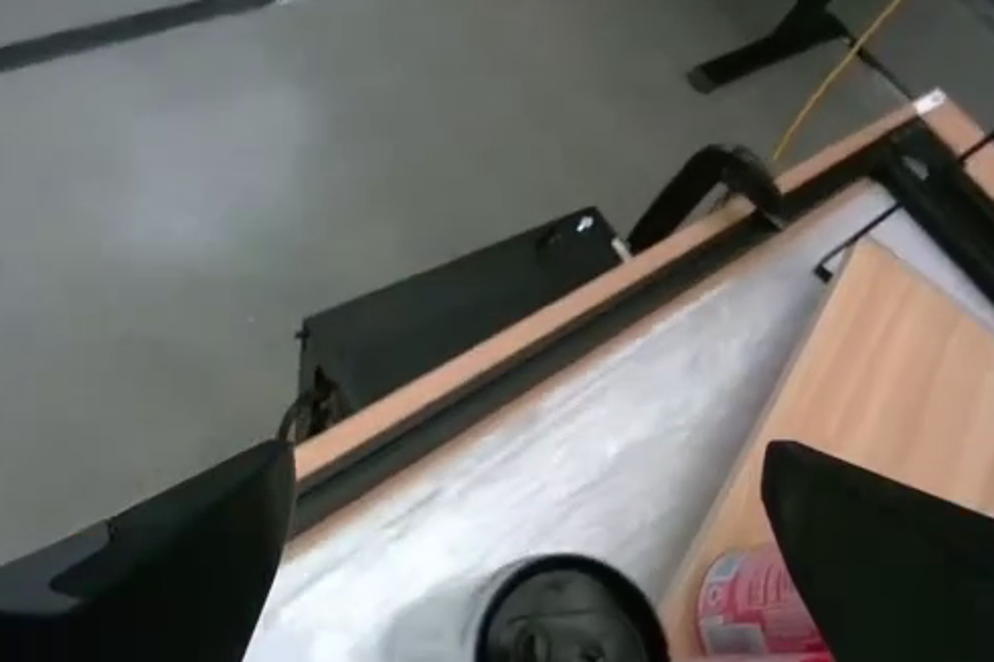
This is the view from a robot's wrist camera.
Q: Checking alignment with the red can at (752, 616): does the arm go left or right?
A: right
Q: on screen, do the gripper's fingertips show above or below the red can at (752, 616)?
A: above
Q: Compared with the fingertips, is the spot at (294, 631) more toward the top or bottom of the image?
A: bottom
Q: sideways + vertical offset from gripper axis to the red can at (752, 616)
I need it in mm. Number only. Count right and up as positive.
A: [100, -124]
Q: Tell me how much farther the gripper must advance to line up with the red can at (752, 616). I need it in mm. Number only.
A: 104
